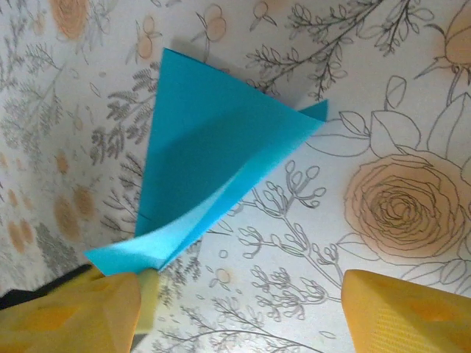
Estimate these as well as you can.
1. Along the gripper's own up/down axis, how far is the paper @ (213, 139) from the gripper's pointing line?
Shift 0.03 metres up to line up.
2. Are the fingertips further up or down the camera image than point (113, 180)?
The fingertips are further down in the camera image.
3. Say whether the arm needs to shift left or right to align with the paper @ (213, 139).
Left, no doubt.
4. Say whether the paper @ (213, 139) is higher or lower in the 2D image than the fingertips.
In the 2D image, the paper @ (213, 139) appears higher than the fingertips.
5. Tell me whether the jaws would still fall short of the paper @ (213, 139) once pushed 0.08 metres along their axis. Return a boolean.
False
